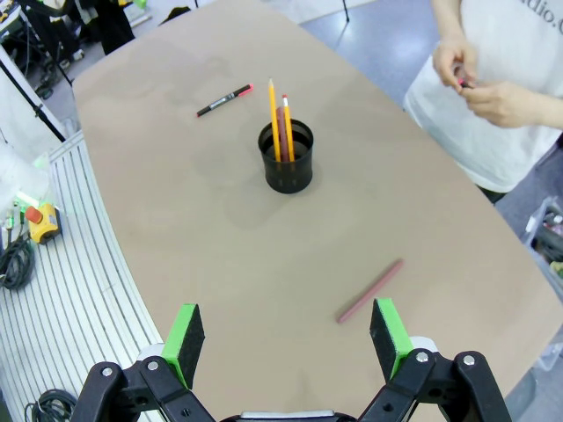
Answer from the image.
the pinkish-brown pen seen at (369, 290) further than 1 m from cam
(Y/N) N.
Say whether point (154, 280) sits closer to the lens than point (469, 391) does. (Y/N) N.
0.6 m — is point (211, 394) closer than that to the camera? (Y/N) Y.
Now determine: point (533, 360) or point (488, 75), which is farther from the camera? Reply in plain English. Looking at point (533, 360) and point (488, 75), the one further back is point (488, 75).
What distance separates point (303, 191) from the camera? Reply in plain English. Seen from the camera, point (303, 191) lies at a depth of 0.537 m.
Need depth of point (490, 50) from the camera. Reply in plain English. Point (490, 50) sits 0.440 m from the camera.
